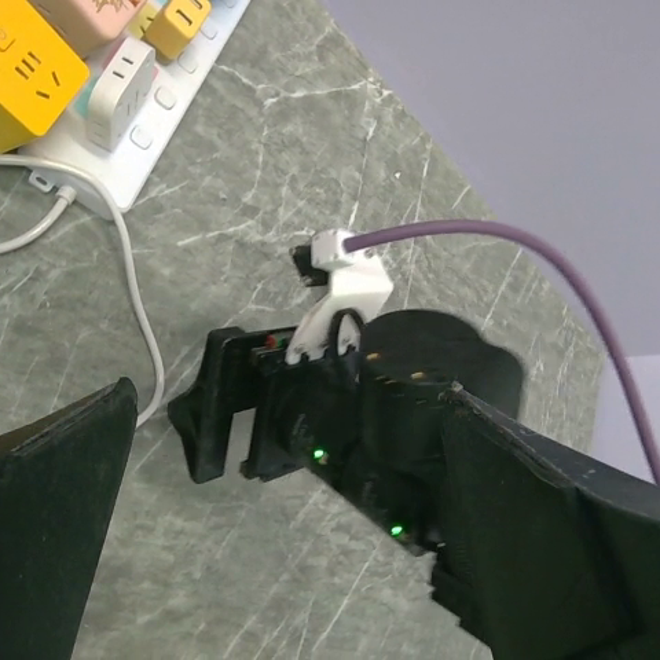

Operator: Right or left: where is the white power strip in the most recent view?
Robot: left
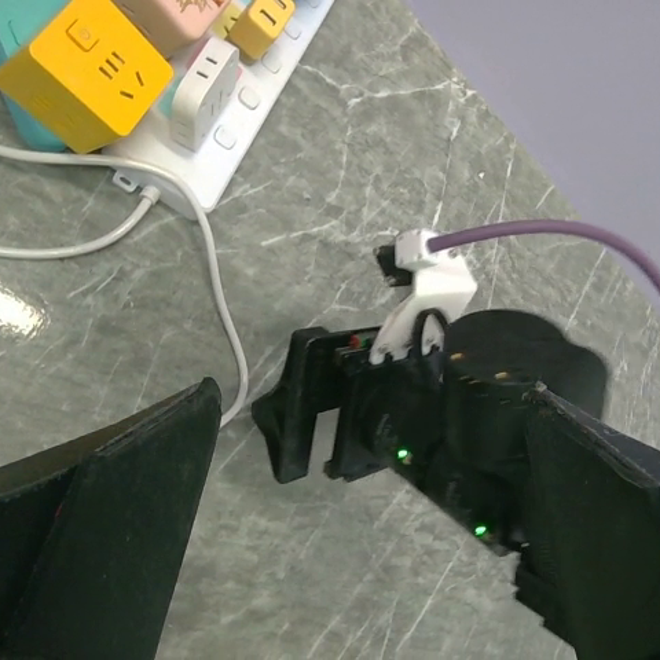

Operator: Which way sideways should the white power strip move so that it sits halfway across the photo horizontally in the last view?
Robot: right
